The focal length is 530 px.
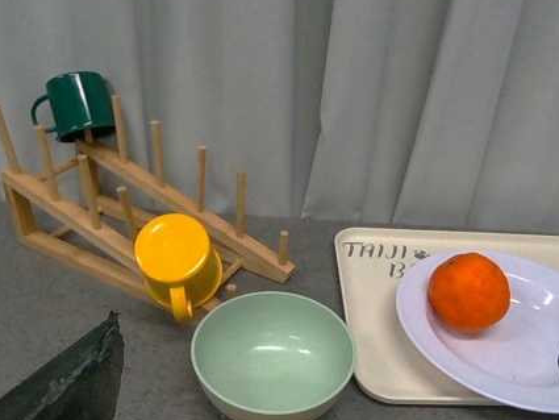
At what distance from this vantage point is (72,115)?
25.01 inches

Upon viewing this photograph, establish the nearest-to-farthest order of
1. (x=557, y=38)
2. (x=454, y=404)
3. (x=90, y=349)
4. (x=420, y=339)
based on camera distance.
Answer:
(x=90, y=349) → (x=454, y=404) → (x=420, y=339) → (x=557, y=38)

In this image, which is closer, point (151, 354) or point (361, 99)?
point (151, 354)

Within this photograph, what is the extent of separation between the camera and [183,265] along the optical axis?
18.19 inches

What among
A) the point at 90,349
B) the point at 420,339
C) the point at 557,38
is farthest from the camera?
the point at 557,38

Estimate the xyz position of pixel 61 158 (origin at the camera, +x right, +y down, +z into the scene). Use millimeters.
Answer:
(-285, -66, 693)

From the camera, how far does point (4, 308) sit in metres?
0.54

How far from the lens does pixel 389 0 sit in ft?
1.92

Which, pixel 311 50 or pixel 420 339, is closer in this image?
pixel 420 339

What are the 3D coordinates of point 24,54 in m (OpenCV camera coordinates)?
(-0.307, -0.186, 0.646)

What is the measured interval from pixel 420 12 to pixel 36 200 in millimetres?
476

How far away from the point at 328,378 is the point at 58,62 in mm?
494

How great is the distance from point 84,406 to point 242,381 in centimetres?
39.6

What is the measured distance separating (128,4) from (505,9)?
419 millimetres

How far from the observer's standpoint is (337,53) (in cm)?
60.4

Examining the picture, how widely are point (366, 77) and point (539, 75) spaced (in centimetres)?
20.4

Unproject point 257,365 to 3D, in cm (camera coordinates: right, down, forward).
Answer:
(-2.1, 14.3, 47.5)

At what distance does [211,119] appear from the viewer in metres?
0.67

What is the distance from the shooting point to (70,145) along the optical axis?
26.92 inches

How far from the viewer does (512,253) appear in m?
0.68

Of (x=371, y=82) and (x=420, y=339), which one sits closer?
(x=420, y=339)

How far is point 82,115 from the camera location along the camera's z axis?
2.084 ft

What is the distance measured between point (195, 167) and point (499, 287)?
1.314ft
